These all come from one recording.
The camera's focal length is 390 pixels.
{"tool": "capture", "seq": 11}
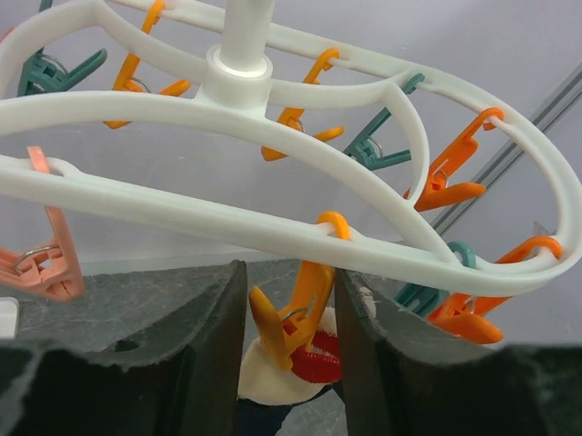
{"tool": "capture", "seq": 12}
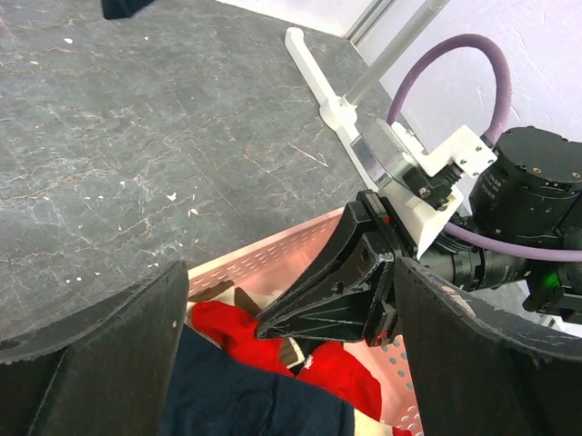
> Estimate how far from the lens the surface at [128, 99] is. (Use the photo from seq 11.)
5.0 inches
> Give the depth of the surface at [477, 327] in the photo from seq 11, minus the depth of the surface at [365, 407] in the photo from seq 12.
-7.1 inches
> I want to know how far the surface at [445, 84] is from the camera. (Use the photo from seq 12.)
31.9 inches
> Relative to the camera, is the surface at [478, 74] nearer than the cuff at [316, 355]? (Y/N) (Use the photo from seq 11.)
N
